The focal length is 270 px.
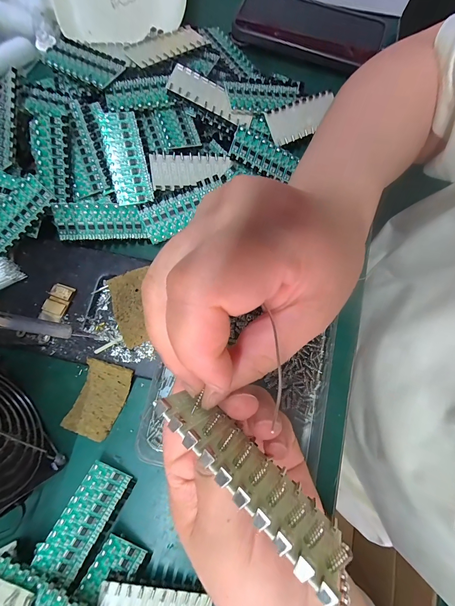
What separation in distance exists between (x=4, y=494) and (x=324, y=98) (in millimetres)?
403

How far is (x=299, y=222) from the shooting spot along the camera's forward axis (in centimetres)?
8.1

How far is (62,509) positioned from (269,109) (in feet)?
1.234

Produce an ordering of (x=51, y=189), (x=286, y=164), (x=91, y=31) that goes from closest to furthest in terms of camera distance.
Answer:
(x=51, y=189), (x=286, y=164), (x=91, y=31)

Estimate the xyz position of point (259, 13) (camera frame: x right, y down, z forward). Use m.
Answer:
(0.039, -0.344, 0.324)

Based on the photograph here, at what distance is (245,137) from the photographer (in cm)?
24.8

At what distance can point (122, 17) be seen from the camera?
28.8 cm

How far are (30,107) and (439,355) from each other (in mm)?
375

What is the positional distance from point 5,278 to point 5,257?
0.020m

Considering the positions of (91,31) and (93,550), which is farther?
(91,31)

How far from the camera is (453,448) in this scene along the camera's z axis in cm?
17.0

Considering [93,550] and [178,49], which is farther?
[178,49]

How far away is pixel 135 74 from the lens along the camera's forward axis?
24.8cm

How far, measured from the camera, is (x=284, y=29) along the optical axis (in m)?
0.336

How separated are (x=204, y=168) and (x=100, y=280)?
0.456 ft

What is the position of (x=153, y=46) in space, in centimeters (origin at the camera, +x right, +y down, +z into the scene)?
(-6.9, -24.0, 25.5)

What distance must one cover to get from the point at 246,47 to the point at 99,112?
0.604ft

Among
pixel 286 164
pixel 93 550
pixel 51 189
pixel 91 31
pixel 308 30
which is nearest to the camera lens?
pixel 93 550

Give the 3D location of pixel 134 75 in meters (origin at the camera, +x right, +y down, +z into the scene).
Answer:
(-0.084, -0.206, 0.247)

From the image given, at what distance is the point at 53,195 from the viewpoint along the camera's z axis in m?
0.233

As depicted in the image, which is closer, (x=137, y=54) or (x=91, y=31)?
(x=137, y=54)

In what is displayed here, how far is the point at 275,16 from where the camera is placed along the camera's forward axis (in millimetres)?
323

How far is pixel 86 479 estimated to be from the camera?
206 millimetres
